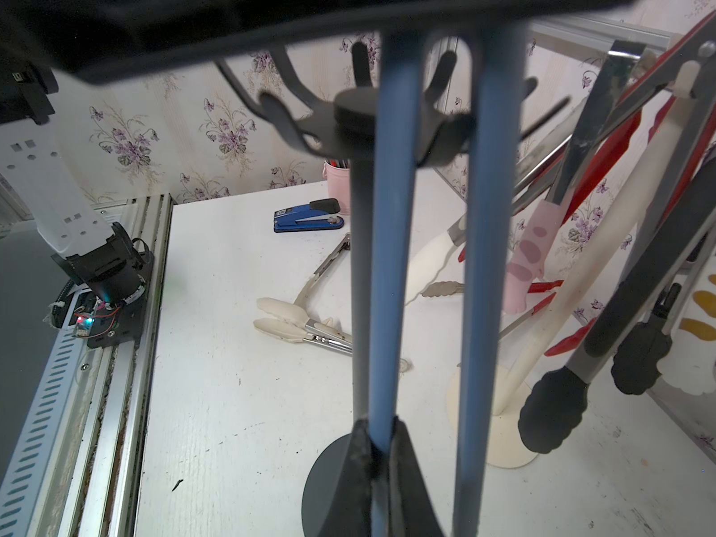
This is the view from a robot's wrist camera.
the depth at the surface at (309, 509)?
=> Maybe 35.7 centimeters.
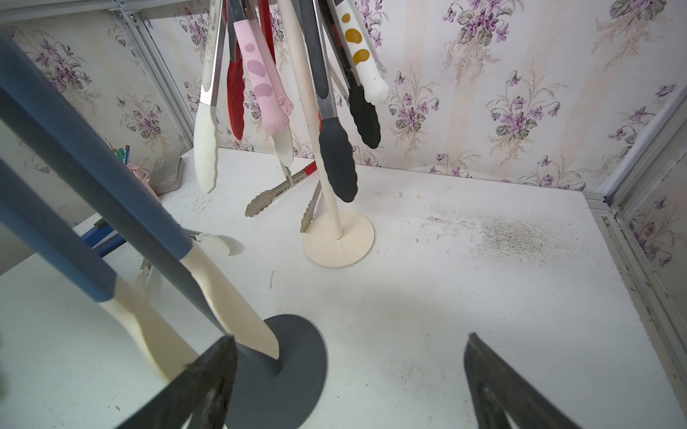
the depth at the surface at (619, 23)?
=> Maybe 38.3 centimeters.
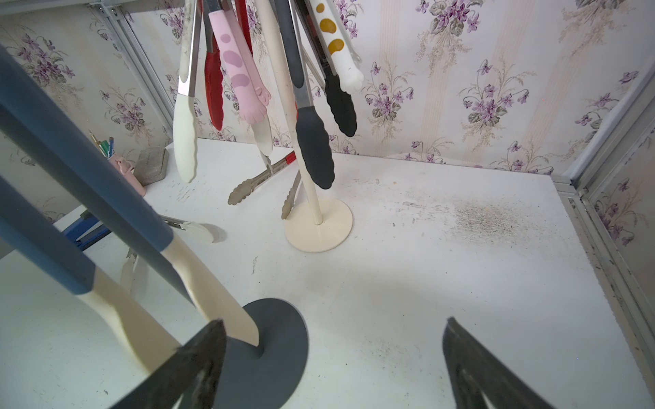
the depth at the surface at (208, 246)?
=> Maybe 45.9 centimeters.
